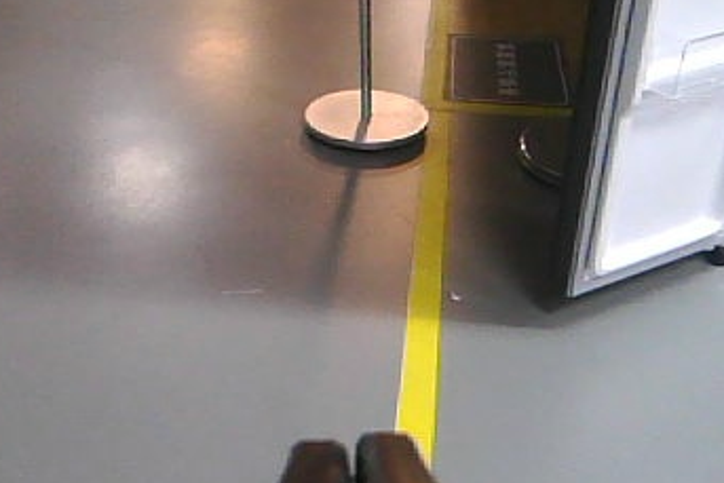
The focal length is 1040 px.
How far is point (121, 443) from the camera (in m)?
1.421
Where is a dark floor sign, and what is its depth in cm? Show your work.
Pixel: (503, 70)
Endpoints: (449, 67), (563, 73)
Size in pixels = √((563 - 449)² + (73 - 67)²) = 114 px
True size ≈ 27.9 cm
Distance = focal length · true size / size in pixels = 1040 · 27.9 / 114 = 254.5 cm
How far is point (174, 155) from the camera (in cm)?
216.6
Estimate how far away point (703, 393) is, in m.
1.526
